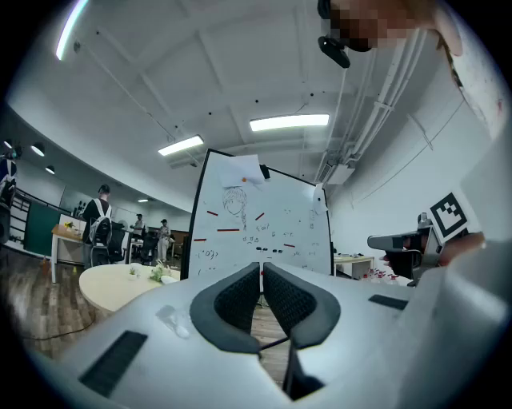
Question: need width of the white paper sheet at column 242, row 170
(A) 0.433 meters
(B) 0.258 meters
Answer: B

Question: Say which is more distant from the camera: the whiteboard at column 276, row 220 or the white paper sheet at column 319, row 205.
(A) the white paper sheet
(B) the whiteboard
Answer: A

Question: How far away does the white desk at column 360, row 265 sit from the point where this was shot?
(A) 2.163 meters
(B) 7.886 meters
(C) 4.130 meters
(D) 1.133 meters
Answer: A

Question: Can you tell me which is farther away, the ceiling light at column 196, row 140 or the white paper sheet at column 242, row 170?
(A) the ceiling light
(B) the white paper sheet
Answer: A

